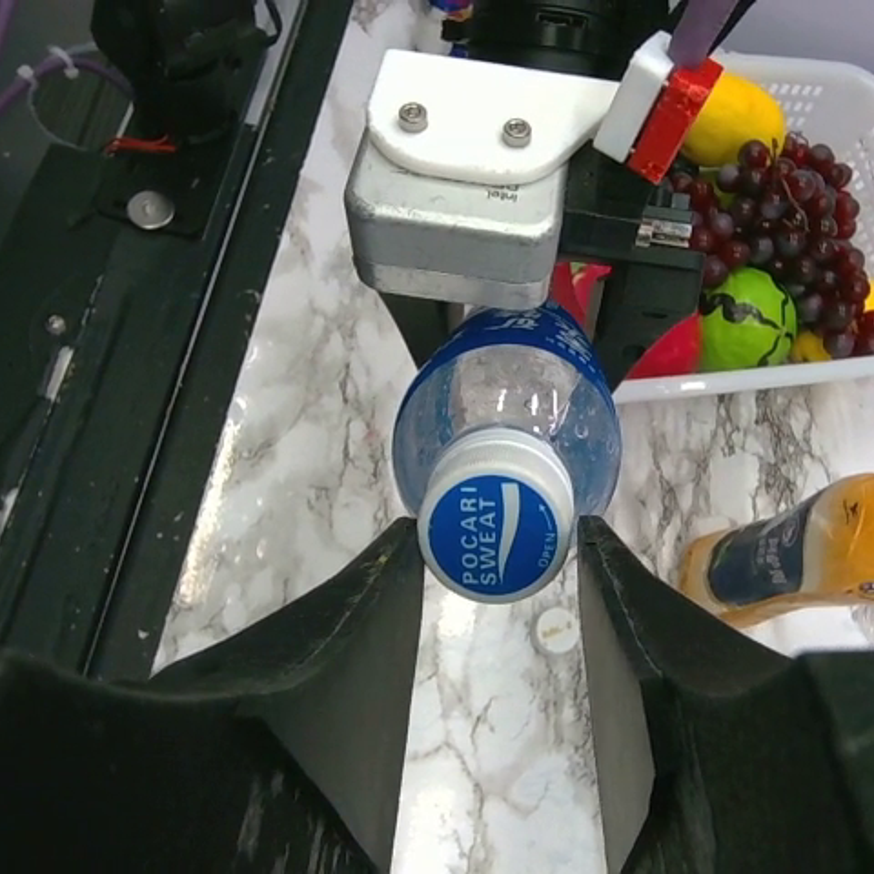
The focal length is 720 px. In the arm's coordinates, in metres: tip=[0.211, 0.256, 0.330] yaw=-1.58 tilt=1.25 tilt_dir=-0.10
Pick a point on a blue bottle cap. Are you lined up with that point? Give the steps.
Blue bottle cap: at (496, 532)
Spot straight below the gripper: (500, 535)
Error right in the image ~ -0.004 m
Error up in the image ~ -0.003 m
Image right, in the arm's axes = (cos(yaw), sin(yaw)) = (cos(-1.58), sin(-1.58)) = (-0.009, -1.000)
Image up, in the arm's axes = (-sin(yaw), cos(yaw)) = (1.000, -0.009)
Move = error right * image right + error up * image up = -0.004 * (-0.009, -1.000) + (-0.003) * (1.000, -0.009) = (-0.003, 0.004) m
Target = tip + move = (0.211, 0.256) + (-0.003, 0.004) = (0.208, 0.260) m
Length of the move = sqrt((-0.003)**2 + 0.004**2) = 0.005 m
Lined up (within 0.02 m)? 0.005 < 0.02, so yes
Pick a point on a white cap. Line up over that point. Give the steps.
White cap: at (559, 630)
Spot straight below the gripper: (500, 535)
Error right in the image ~ 0.109 m
Error up in the image ~ 0.016 m (as if seen from straight overhead; perspective puts the point's pixel below the landing spot)
Image right, in the arm's axes = (cos(yaw), sin(yaw)) = (cos(-1.58), sin(-1.58)) = (-0.009, -1.000)
Image up, in the arm's axes = (-sin(yaw), cos(yaw)) = (1.000, -0.009)
Move = error right * image right + error up * image up = 0.109 * (-0.009, -1.000) + 0.016 * (1.000, -0.009) = (0.015, -0.109) m
Target = tip + move = (0.211, 0.256) + (0.015, -0.109) = (0.226, 0.147) m
Length of the move = sqrt(0.015**2 + (-0.109)**2) = 0.110 m
Lined up already (within 0.02 m)? 0.110 >= 0.02, so no
